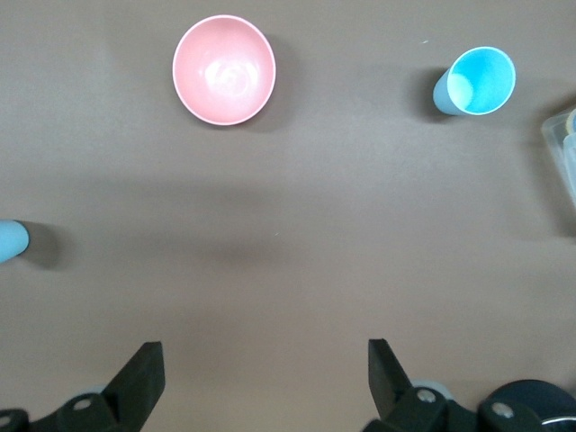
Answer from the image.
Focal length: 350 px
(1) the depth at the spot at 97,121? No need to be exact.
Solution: 52 cm.
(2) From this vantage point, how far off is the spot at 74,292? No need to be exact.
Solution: 57 cm.
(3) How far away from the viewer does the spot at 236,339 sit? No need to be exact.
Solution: 56 cm.
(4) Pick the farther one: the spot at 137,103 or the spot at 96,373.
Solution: The spot at 96,373.
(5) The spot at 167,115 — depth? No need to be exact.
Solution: 51 cm.
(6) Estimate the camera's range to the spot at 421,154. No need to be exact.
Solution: 49 cm.
